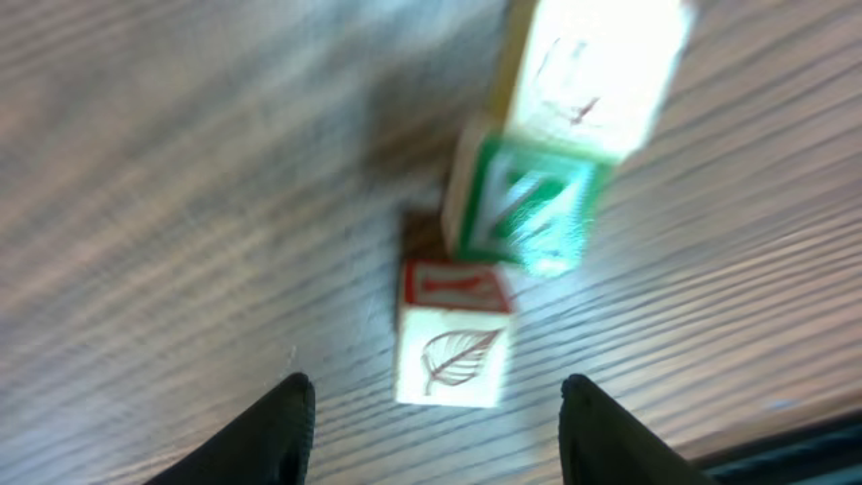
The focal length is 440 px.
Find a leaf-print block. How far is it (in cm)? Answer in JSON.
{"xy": [455, 318], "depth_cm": 11.1}
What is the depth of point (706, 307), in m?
0.149
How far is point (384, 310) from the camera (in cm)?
14.4
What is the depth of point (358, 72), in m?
0.116
